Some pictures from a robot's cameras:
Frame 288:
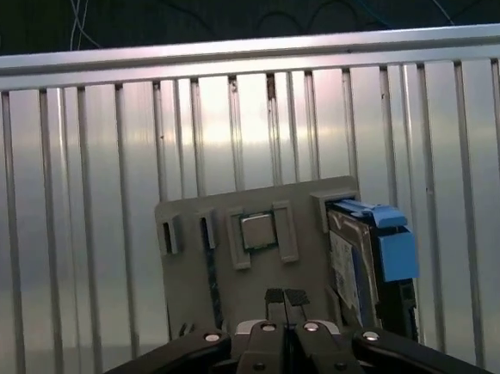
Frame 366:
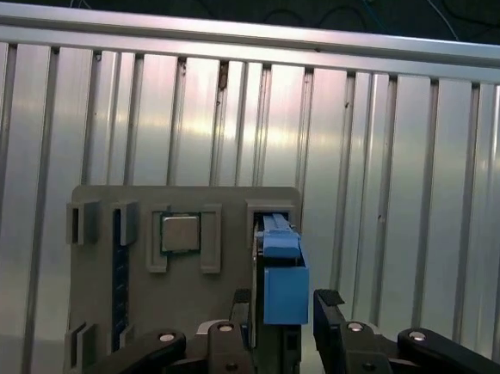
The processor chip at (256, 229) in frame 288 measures 3.3 cm across.
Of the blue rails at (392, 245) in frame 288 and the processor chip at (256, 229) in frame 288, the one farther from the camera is the processor chip.
